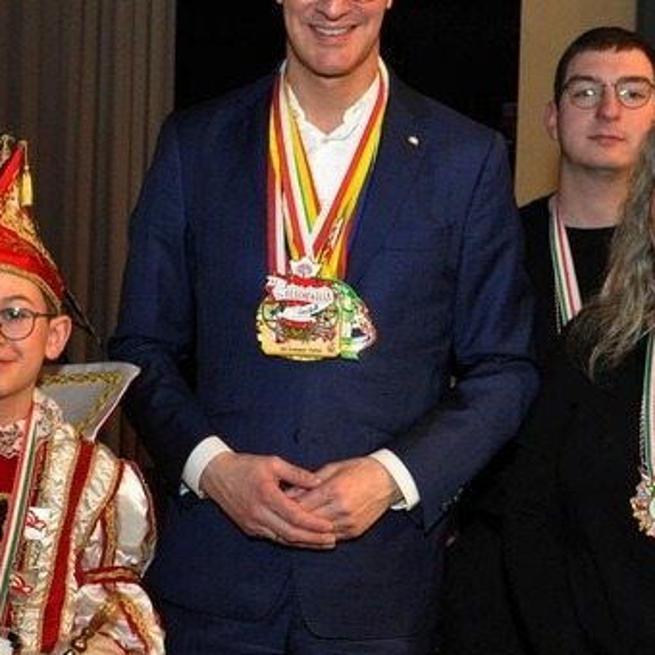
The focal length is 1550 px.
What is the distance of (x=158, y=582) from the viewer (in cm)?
225

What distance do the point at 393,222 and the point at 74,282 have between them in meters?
5.33

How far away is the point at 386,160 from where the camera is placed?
2176mm

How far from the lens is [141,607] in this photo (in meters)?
2.19

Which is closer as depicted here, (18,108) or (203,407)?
(203,407)

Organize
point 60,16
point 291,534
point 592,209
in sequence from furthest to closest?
1. point 60,16
2. point 592,209
3. point 291,534

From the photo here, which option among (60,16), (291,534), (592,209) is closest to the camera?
(291,534)

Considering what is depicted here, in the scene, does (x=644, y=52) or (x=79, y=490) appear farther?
(x=644, y=52)

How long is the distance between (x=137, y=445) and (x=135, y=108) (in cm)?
164

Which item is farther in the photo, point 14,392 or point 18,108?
point 18,108

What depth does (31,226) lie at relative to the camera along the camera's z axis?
91.1 inches

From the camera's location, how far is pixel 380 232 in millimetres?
2150

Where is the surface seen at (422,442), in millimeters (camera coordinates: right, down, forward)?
(129, 155, 2090)

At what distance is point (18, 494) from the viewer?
7.05 ft

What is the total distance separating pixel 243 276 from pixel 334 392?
0.21m

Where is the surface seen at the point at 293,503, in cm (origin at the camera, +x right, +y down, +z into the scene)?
(-4, 23, 201)

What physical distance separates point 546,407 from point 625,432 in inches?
5.2

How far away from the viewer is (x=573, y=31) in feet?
18.8

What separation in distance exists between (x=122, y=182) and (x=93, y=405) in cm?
508

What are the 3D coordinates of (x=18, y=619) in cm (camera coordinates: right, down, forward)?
(-43, 41, 214)

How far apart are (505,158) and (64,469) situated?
0.78 meters

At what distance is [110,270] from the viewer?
289 inches

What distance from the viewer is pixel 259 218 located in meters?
2.18
